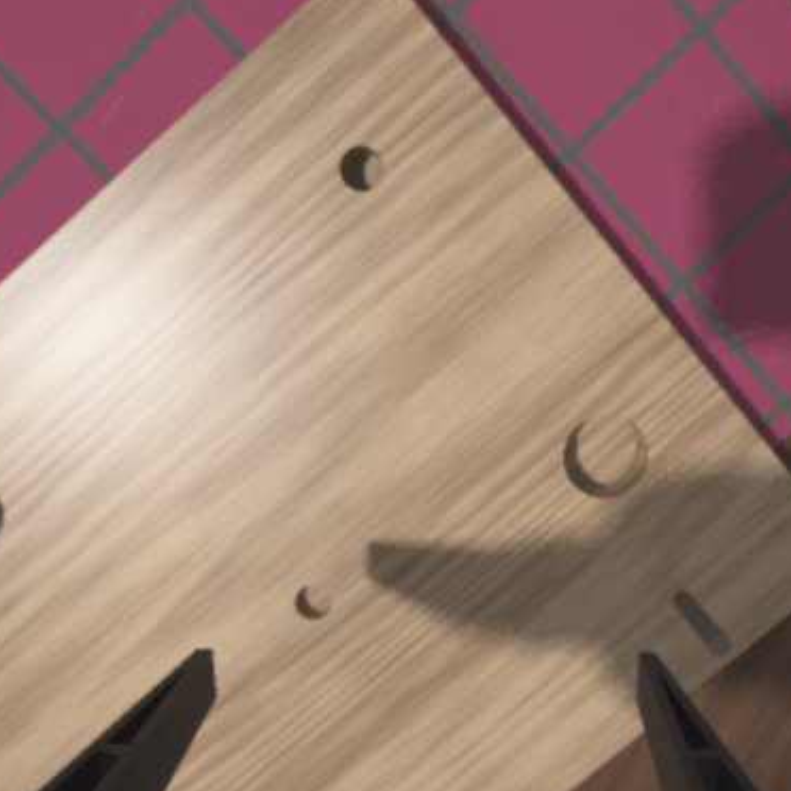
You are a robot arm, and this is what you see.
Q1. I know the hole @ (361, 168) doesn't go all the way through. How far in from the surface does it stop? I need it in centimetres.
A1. 1.0

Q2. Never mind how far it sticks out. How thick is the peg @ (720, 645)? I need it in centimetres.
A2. 0.4

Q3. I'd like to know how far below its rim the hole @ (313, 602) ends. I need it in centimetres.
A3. 0.4

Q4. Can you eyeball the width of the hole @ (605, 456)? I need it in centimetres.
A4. 1.8

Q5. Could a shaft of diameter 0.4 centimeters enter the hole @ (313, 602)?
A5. Yes

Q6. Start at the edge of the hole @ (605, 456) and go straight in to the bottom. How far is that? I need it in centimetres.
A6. 1.0

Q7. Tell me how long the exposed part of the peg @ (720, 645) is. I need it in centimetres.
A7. 2.3

